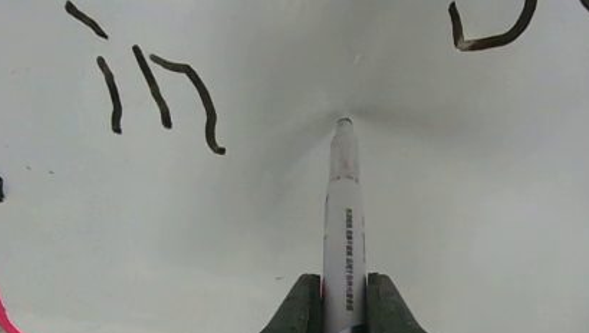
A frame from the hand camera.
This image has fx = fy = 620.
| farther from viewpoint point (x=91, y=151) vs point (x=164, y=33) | point (x=91, y=151) |
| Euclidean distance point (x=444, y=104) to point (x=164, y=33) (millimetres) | 84 |
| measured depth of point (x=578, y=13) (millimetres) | 160 |
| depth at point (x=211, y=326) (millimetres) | 274 |
